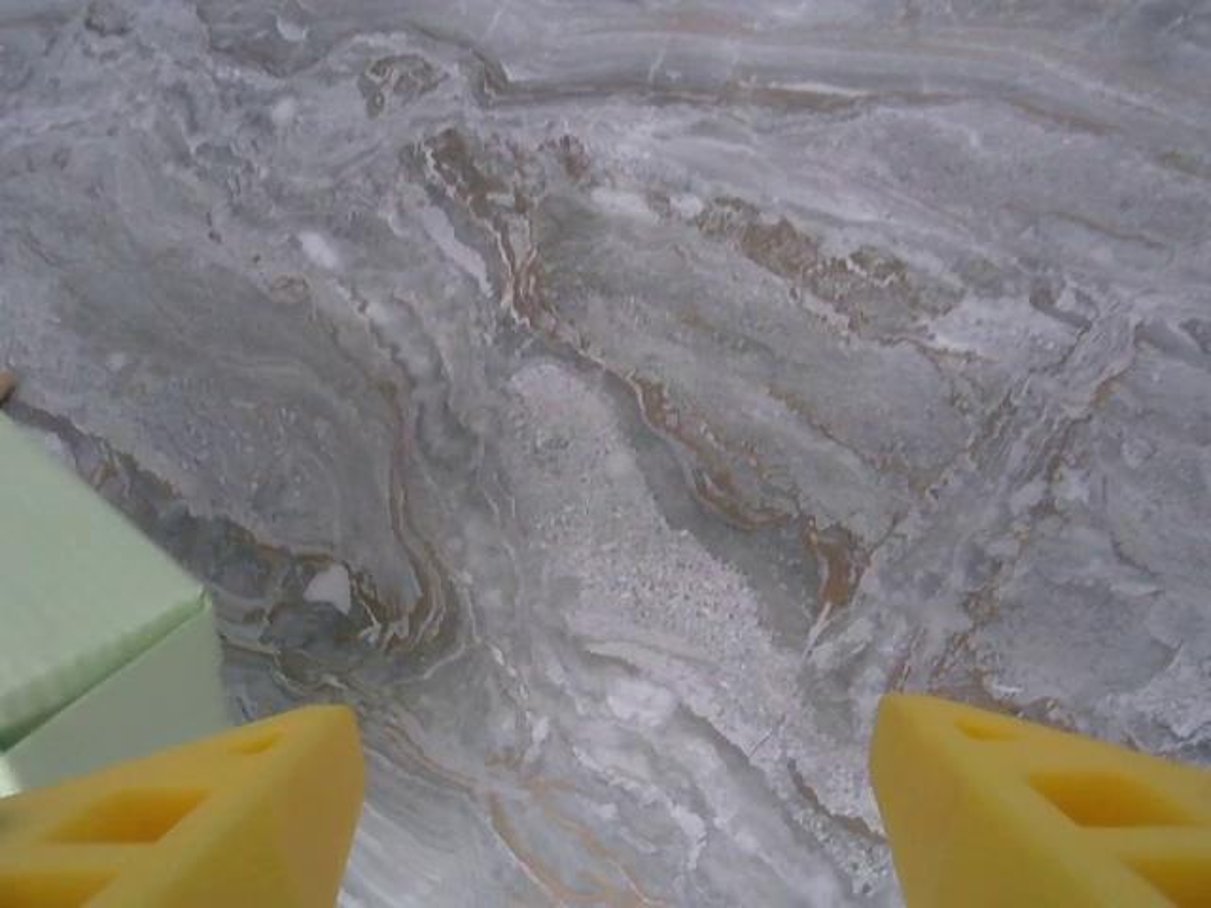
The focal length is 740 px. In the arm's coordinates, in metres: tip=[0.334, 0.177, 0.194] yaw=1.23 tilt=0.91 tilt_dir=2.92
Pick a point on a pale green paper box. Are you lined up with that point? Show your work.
Pale green paper box: pixel (110, 680)
Going straight down, the gripper lands at: (697, 784)
Offset right in the image ≈ -0.094 m
Offset up in the image ≈ 0.014 m
Image right, in the arm's axes = (cos(yaw), sin(yaw)) = (cos(1.23), sin(1.23)) = (0.334, 0.942)
Image up, in the arm's axes = (-sin(yaw), cos(yaw)) = (-0.942, 0.334)
Move = offset right * image right + offset up * image up = -0.094 * (0.334, 0.942) + 0.014 * (-0.942, 0.334) = (-0.045, -0.084) m
Target = tip + move = (0.334, 0.177) + (-0.045, -0.084) = (0.289, 0.093) m
Distance to move = sqrt((-0.045)^2 + (-0.084)^2) = 0.095 m
Lined up (within 0.02 m)? 0.095 >= 0.02, so no
